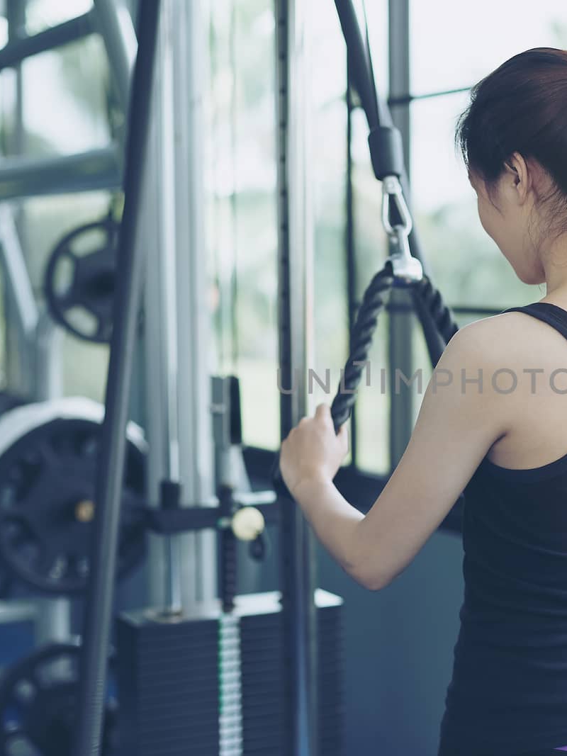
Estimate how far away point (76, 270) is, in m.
2.824
